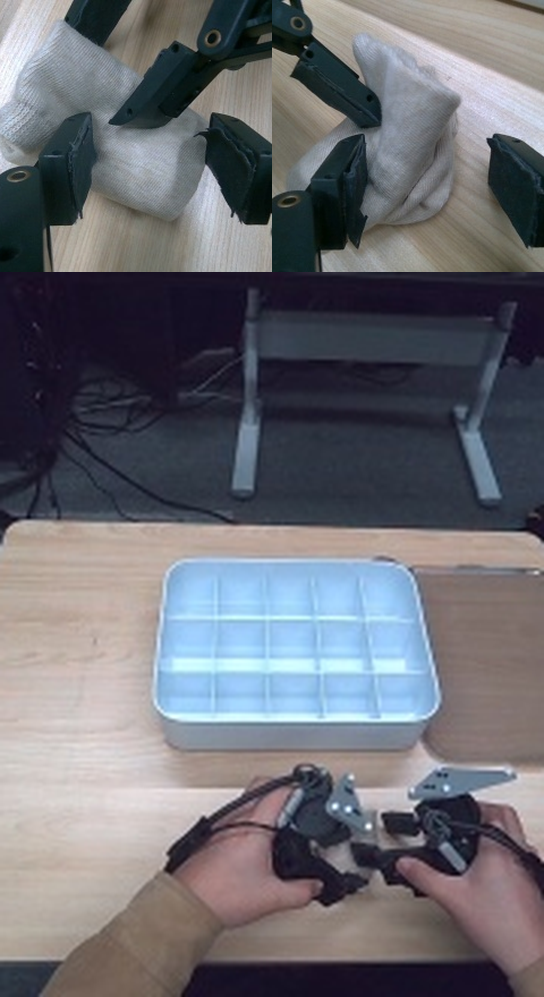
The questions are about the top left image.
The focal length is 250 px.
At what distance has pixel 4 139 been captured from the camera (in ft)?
0.287

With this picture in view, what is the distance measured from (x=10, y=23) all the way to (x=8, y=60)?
2.4 centimetres

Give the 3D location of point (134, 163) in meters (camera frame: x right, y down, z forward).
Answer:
(-0.001, 0.011, 0.100)

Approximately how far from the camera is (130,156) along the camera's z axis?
9.7cm

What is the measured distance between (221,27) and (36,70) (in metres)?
0.061

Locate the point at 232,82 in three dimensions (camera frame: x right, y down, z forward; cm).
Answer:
(5.6, -3.1, 14.2)

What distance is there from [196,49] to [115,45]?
0.048 m

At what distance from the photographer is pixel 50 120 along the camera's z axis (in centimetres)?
8.5

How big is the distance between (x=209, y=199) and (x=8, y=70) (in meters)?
0.124

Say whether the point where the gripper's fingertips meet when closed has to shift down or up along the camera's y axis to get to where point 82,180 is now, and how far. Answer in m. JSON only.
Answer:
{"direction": "down", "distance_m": 0.018}

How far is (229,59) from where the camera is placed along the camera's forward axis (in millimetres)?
79

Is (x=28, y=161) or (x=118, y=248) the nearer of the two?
(x=28, y=161)

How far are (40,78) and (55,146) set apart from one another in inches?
1.24

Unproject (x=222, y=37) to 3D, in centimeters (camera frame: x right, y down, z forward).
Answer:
(2.5, -2.9, 7.2)

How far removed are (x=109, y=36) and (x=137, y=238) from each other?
0.110m

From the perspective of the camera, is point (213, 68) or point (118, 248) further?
point (118, 248)

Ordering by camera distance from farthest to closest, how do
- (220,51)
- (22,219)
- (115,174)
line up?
(115,174) > (220,51) > (22,219)

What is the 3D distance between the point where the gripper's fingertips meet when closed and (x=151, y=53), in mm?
55

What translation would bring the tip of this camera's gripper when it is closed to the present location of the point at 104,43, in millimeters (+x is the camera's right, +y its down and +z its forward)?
(-22, -48, 32)

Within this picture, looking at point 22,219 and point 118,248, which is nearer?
point 22,219

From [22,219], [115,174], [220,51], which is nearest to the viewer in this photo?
[22,219]

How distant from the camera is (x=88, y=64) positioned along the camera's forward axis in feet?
0.304

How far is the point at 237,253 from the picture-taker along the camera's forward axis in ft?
0.384

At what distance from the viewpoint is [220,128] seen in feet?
0.270

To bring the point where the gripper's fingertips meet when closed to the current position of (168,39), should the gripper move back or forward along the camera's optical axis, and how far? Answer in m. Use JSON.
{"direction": "forward", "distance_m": 0.038}

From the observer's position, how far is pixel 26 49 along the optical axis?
0.135 metres

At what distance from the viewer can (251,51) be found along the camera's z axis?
0.076 m
